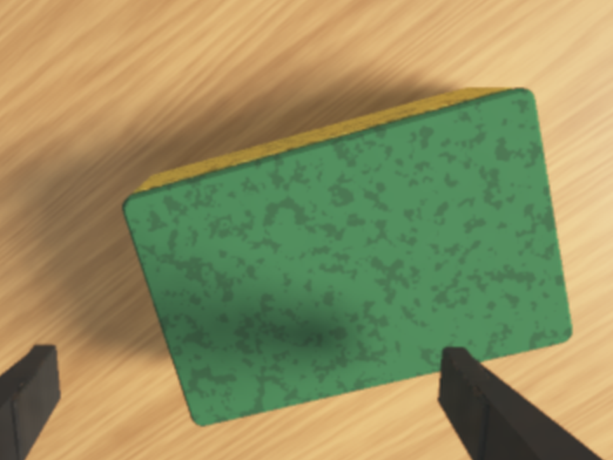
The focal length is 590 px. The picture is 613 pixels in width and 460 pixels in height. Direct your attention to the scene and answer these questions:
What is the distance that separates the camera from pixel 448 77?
0.185m

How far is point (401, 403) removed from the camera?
0.210 meters

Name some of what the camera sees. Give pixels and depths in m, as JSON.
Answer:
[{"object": "sponge", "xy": [354, 253], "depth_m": 0.154}]

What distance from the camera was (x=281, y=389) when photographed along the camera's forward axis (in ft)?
0.531

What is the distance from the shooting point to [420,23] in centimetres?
18.1

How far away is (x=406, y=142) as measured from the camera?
0.488 feet

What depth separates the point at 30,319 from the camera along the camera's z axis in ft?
0.629

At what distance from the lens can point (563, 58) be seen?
18.7 cm

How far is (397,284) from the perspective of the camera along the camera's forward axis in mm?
157
